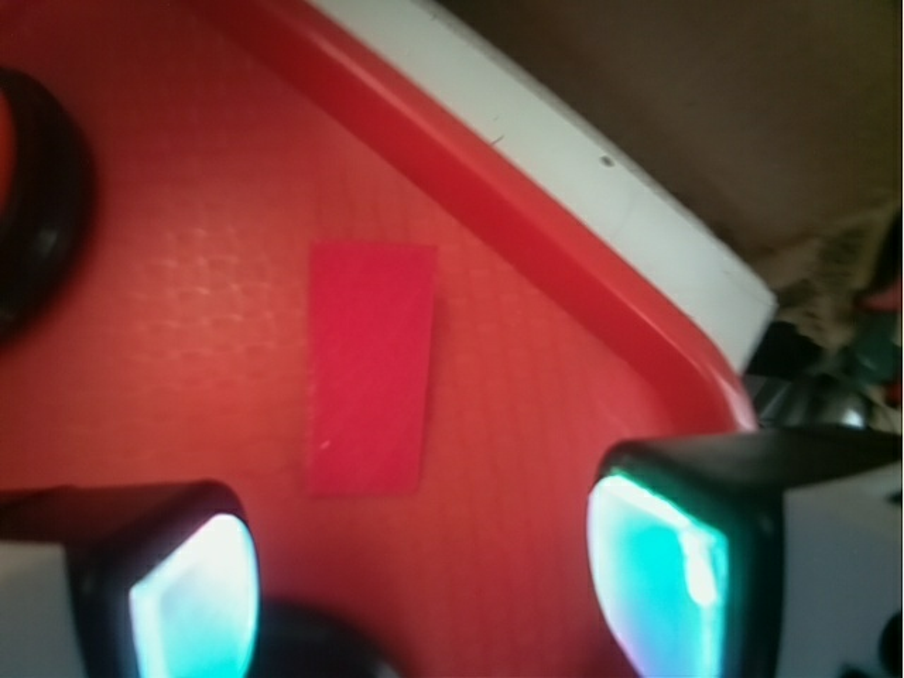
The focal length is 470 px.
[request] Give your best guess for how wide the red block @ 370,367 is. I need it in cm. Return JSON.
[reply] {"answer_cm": 3.1}
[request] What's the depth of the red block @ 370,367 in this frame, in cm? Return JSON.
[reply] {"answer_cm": 12.3}
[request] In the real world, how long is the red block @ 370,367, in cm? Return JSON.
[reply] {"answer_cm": 6.6}
